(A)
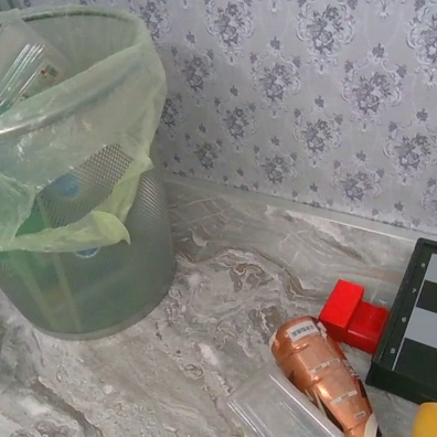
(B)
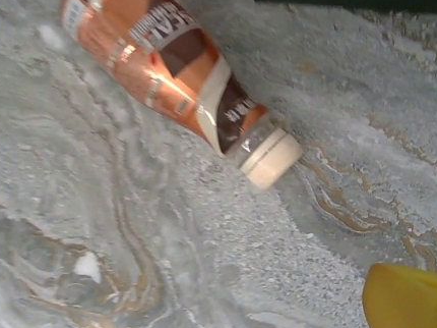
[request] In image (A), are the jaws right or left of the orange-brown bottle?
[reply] left
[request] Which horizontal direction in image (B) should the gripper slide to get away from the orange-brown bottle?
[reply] right
